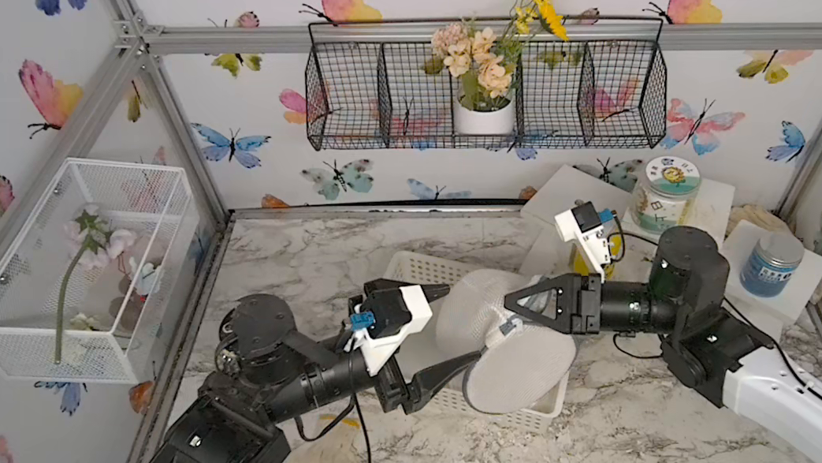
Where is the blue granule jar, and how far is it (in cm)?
(765, 271), 86.2 cm
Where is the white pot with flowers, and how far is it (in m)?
(479, 61), 0.824 m
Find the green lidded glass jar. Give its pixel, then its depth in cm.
(671, 181), 83.6 cm
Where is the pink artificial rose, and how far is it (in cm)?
(91, 240), 75.6 cm
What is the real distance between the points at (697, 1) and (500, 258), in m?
0.553
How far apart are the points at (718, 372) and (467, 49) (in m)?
0.542
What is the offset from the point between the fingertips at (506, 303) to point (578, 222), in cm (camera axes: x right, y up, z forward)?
8.0, 9.1, -0.9
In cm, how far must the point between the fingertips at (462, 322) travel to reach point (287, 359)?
18.2
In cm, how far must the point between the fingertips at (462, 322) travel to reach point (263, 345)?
20.4
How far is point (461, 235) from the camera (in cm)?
120.4
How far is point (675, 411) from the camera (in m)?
0.957
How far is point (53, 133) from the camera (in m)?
0.793
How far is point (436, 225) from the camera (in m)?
1.228
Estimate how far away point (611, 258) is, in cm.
67.1
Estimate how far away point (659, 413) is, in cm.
95.7
